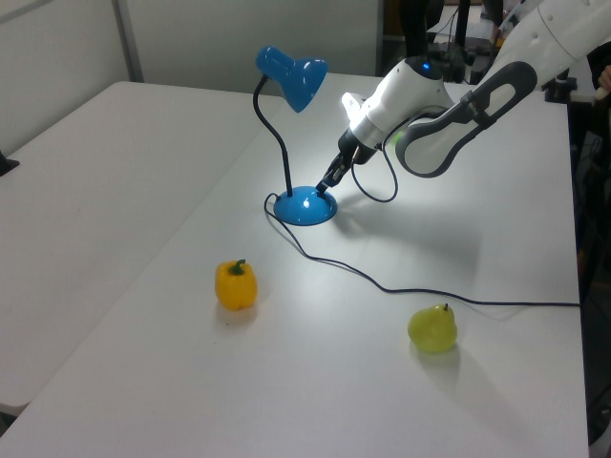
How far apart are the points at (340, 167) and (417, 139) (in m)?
0.221
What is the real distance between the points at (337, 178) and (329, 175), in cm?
1.8
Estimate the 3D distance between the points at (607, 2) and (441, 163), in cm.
33.2
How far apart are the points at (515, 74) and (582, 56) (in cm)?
11.2
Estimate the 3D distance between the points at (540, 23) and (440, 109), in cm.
21.7
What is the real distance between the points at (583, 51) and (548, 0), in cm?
9.4
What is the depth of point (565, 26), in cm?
86.5
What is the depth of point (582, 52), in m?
0.888
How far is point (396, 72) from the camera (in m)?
1.025
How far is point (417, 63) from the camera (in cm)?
102.1
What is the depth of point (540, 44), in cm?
88.5
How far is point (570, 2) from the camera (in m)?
0.857
